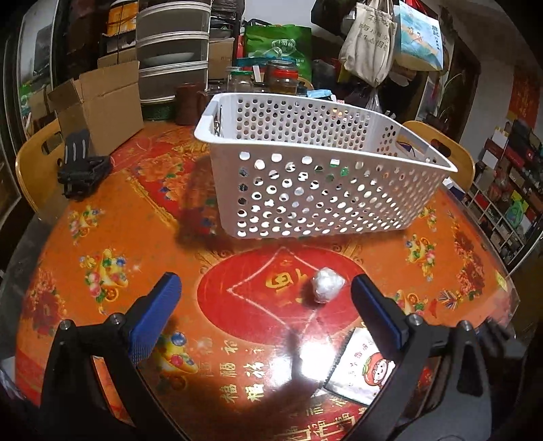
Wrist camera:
Operator: So how far is the white perforated basket at 316,176 from the cardboard box at 102,105, in cm?
Robot: 44.2 cm
Operator: Depth estimate for the cardboard box at 102,105, please. Give it in cm.
Robot: 28.5 cm
Operator: Find the depth of pixel 162,130. Give it in cm.
Robot: 46.2 cm
